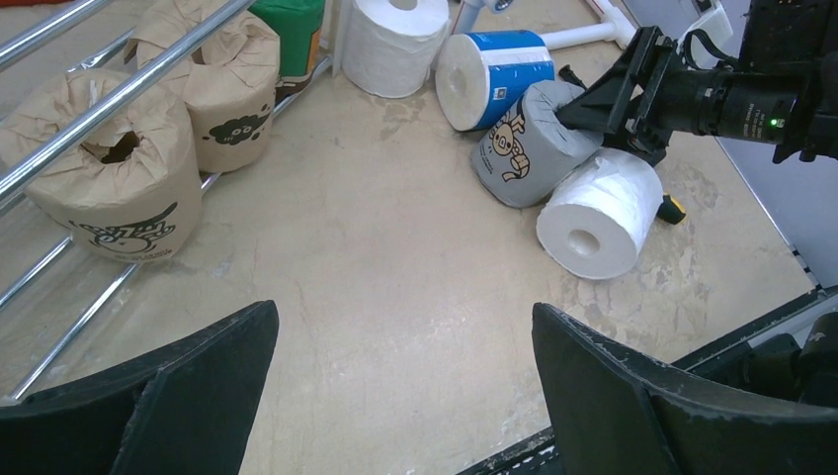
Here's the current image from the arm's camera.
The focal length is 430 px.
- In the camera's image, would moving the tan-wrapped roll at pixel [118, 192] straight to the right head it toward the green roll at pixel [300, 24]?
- Yes.
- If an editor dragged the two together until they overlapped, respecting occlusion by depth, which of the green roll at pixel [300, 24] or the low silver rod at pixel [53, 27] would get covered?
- The green roll.
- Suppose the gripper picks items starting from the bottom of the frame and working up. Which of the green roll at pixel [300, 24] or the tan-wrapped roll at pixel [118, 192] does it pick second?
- The green roll.
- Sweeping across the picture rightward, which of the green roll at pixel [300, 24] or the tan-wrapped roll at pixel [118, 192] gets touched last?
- The green roll.
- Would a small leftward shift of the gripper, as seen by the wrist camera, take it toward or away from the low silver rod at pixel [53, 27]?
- Toward.
